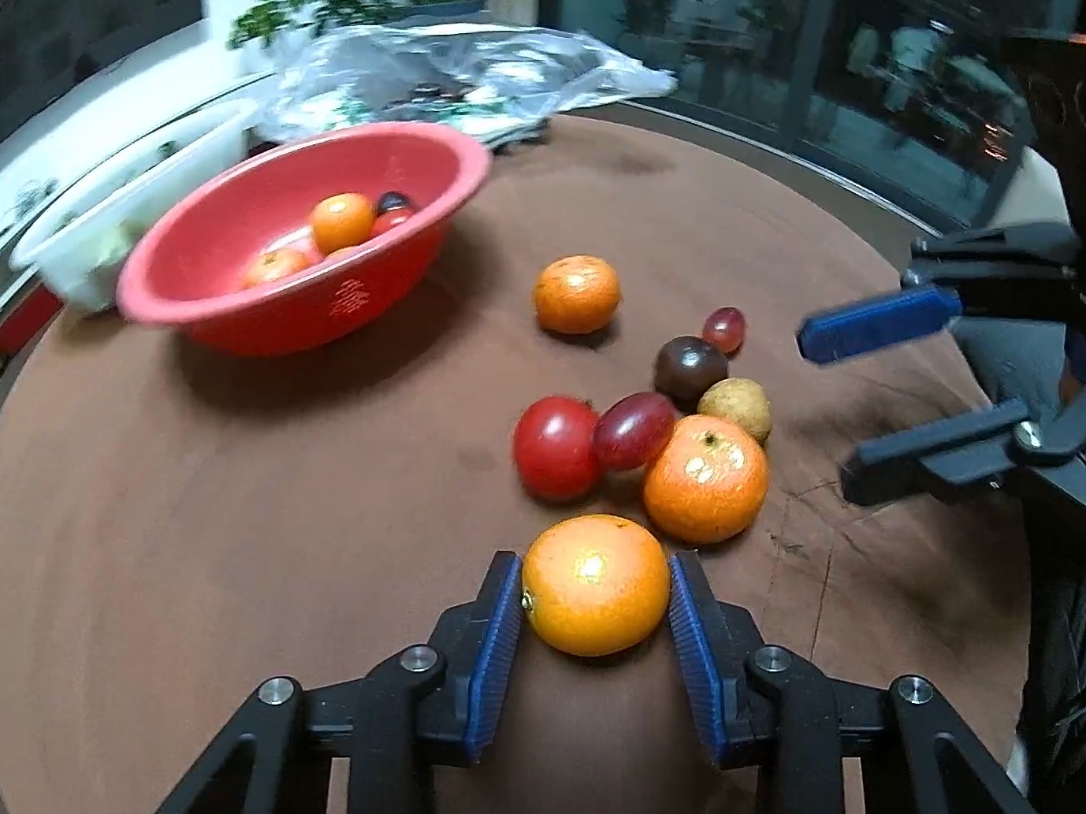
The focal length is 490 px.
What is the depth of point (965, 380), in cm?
22.3
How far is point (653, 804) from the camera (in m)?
0.106
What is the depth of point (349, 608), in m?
0.130
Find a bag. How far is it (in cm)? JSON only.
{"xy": [451, 79], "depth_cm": 34.8}
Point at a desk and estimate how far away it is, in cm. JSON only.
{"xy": [254, 536], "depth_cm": 13.8}
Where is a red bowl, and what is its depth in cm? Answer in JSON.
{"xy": [421, 252], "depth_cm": 18.6}
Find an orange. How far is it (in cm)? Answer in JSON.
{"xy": [596, 583], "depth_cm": 10.9}
